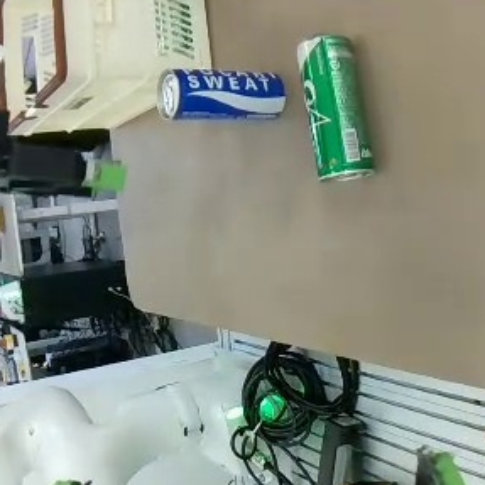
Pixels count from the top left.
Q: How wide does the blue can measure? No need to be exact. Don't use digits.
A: five centimetres
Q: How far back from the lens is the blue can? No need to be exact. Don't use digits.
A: fifty-nine centimetres
